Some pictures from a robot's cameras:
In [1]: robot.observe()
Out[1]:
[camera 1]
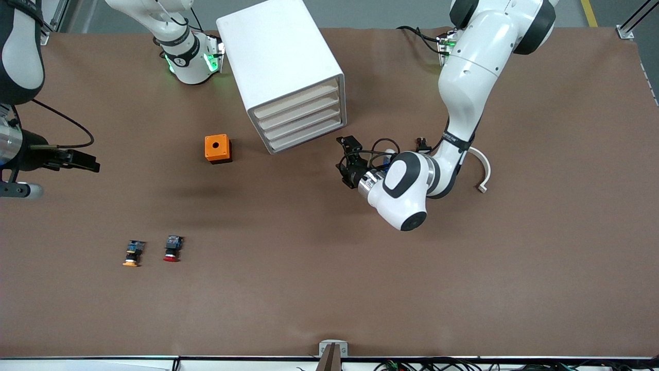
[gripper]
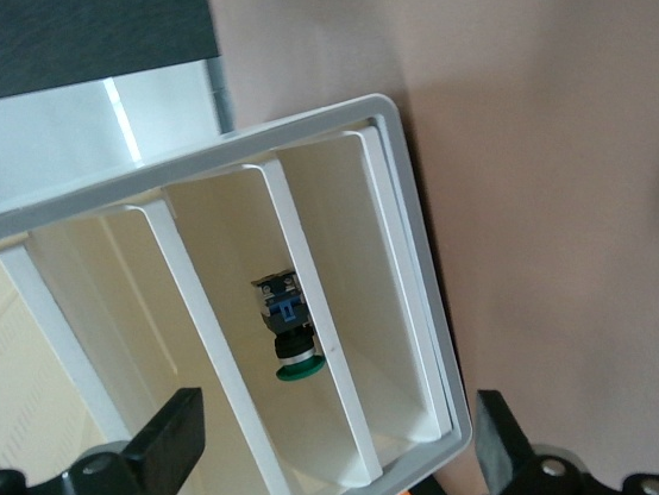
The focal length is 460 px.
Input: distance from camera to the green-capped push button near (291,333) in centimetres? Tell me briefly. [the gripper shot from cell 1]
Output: Close to 34 centimeters.
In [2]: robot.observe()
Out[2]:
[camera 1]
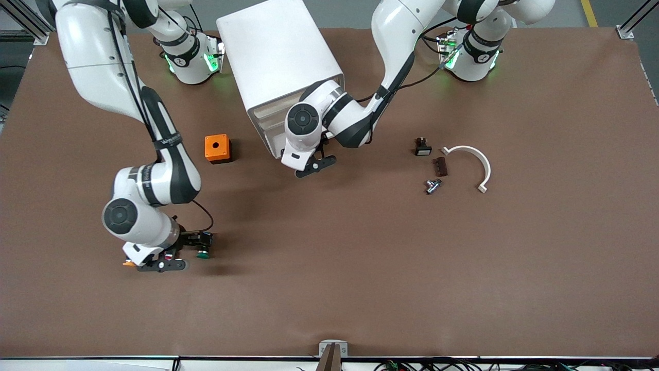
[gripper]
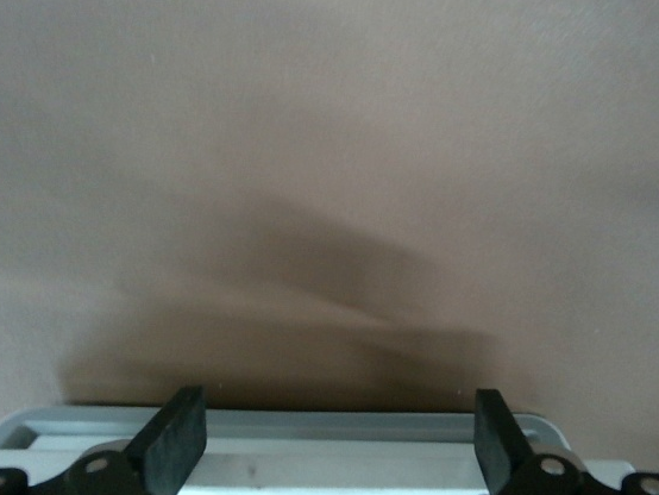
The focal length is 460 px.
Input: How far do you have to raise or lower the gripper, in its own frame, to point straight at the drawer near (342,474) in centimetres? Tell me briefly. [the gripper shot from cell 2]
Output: I'd say 3 centimeters down.
